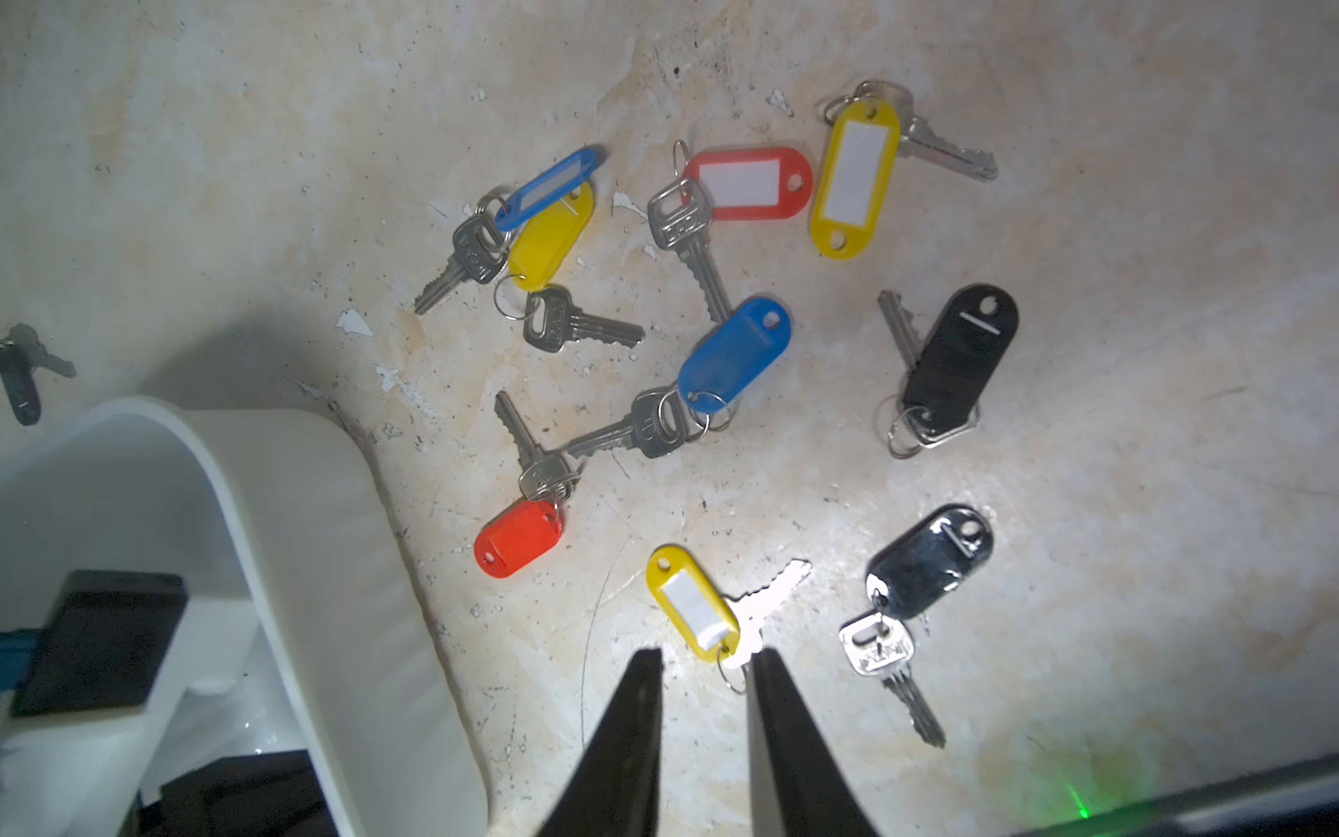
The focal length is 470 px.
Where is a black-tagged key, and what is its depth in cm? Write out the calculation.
Location: (978, 321)
Endpoints: (926, 341), (990, 375)
Size in the image = sqrt((990 - 926)^2 + (375 - 341)^2) = 72 px
True size ≈ 2.3 cm
Distance = focal length * true size / size in the image = 470 * 2.3 / 72 = 15.0 cm
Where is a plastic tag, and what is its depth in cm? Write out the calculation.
Location: (750, 341)
Endpoints: (686, 403), (783, 308)
Size in the image = sqrt((783 - 686)^2 + (403 - 308)^2) = 136 px
True size ≈ 4.9 cm
Distance = focal length * true size / size in the image = 470 * 4.9 / 136 = 16.9 cm
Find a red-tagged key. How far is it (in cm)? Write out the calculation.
Location: (755, 184)
Endpoints: (702, 187), (813, 180)
Size in the image = sqrt((813 - 702)^2 + (187 - 180)^2) = 111 px
True size ≈ 4.0 cm
Distance = focal length * true size / size in the image = 470 * 4.0 / 111 = 16.9 cm
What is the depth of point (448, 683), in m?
0.23
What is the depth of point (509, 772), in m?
0.23
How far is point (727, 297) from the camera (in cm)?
17.8
